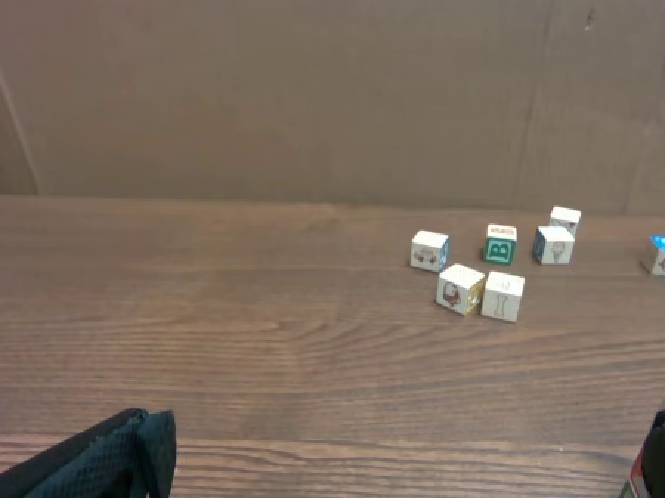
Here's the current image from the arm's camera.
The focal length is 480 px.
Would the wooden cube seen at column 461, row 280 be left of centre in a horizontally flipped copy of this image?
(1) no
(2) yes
2
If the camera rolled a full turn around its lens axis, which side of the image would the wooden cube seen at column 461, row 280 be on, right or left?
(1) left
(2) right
2
